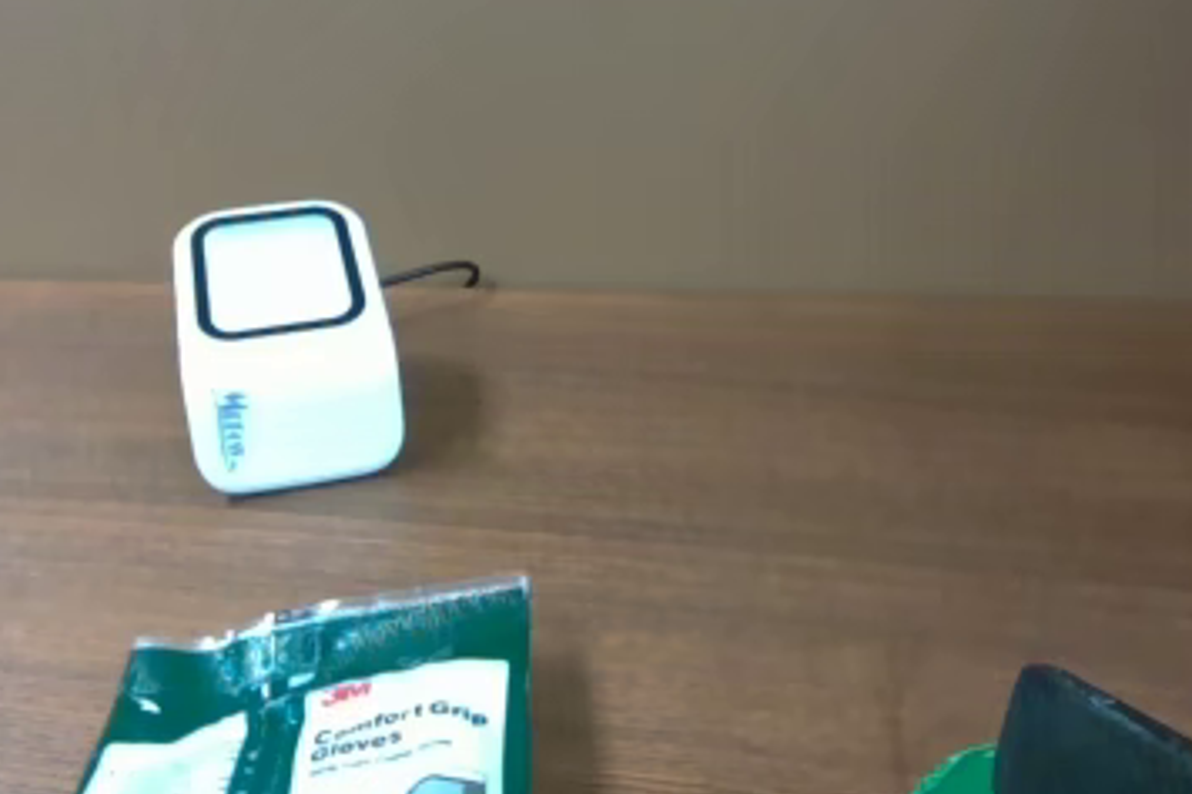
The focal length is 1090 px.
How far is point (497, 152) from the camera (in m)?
0.615
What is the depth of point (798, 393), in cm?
51.7
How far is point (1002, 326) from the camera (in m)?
0.572
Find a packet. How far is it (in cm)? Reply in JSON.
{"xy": [309, 792], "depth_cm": 28.5}
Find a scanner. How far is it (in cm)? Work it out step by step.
Location: (289, 346)
Endpoints: (180, 360), (392, 330)
Apparent size = √((392 - 180)² + (360 - 330)²) = 214 px
Actual size ≈ 8.8 cm
Depth = focal length × actual size / apparent size = 1090 × 8.8 / 214 = 44.8 cm
